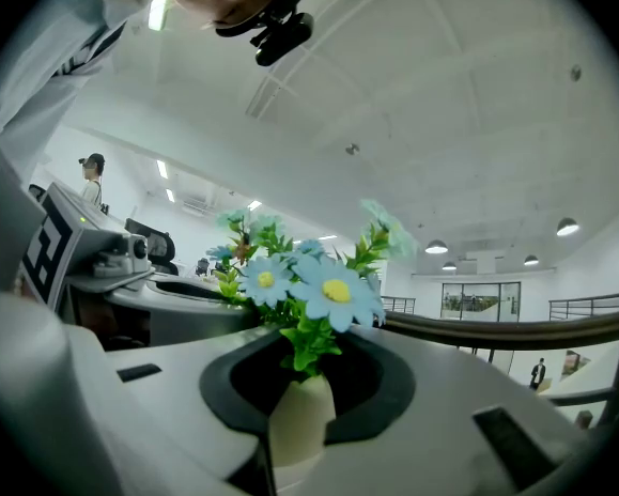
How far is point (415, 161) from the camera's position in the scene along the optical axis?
2601mm

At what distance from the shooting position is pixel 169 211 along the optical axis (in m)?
4.96

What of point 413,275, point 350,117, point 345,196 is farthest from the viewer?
point 413,275

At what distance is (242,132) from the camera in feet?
6.67

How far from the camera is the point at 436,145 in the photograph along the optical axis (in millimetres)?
2111

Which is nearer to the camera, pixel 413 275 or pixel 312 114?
pixel 312 114

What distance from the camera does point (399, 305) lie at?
5524mm

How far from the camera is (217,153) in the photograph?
1885 mm

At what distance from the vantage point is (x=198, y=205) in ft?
17.52

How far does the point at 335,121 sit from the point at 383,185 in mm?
1917

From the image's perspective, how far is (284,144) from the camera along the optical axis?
2455 millimetres

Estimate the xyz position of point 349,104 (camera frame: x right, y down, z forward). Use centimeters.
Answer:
(59.2, -213.3, 187.2)

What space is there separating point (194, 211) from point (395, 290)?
8036 mm

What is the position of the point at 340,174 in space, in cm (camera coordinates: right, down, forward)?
(65.4, -153.8, 318.0)

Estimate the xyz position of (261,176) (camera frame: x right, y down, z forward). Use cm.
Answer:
(-74.2, -108.9, 230.2)

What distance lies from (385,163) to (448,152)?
123.9cm

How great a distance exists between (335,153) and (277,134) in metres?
1.19

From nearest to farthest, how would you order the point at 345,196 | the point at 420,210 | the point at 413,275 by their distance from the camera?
the point at 345,196, the point at 420,210, the point at 413,275

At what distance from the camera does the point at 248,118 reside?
2.05 metres

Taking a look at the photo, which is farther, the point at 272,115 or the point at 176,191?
the point at 176,191

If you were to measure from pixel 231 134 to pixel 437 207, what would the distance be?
4853 millimetres

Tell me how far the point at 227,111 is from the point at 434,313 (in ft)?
27.76
